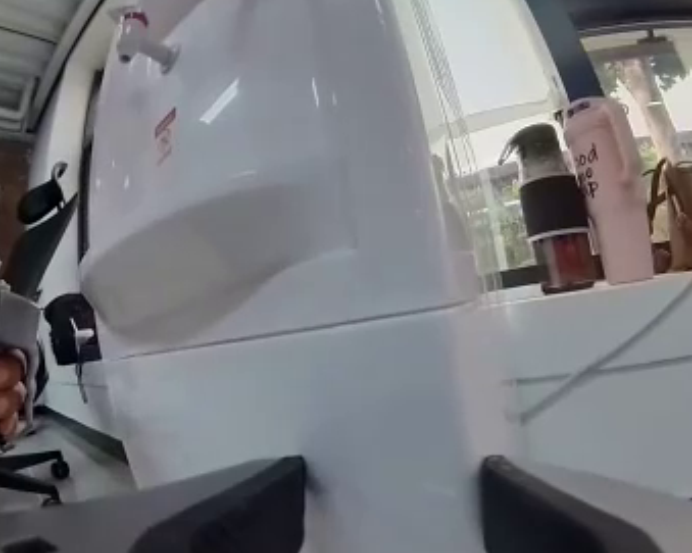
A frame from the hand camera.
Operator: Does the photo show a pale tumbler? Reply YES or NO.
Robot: YES
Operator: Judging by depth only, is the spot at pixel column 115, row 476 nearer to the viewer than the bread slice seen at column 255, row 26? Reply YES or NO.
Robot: not in this picture
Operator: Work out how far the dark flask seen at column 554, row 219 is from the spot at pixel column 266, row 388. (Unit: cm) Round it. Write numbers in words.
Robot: forty-two centimetres
